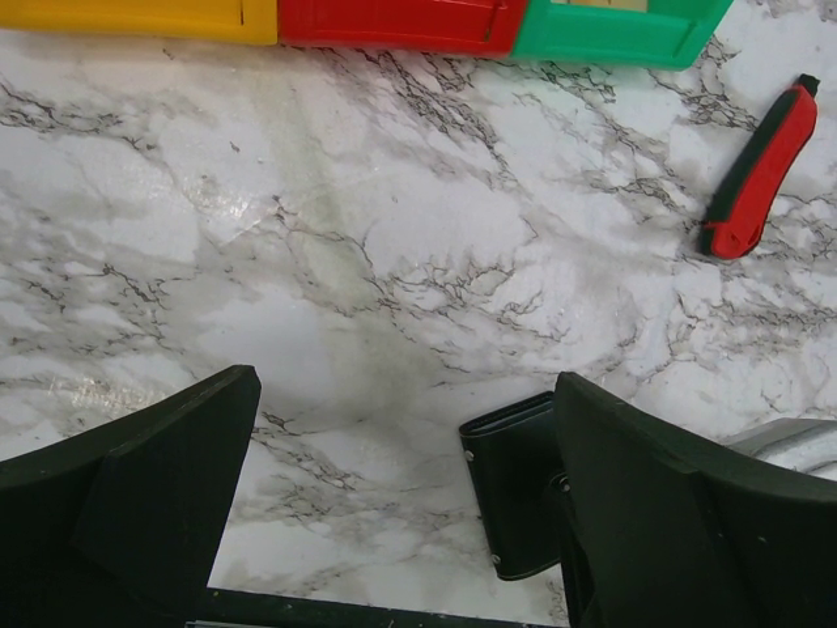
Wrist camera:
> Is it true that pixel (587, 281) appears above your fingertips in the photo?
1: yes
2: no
1
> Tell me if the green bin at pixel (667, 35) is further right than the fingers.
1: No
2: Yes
2
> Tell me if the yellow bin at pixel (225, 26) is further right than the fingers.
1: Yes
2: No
2
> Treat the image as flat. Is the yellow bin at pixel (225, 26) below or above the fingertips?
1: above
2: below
1
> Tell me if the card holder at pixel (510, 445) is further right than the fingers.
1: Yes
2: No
1
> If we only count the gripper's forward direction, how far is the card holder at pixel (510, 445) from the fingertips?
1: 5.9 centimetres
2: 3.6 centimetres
1
